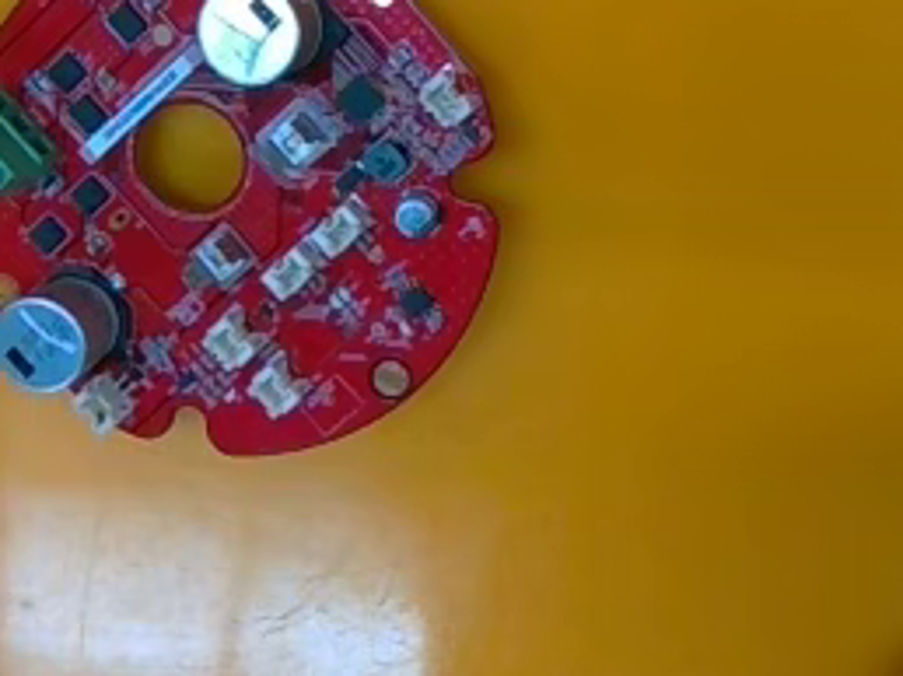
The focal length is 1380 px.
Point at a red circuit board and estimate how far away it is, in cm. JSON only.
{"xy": [362, 330], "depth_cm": 23.3}
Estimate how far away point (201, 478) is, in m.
0.26
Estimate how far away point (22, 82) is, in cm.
22.7
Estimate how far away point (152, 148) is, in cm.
23.2
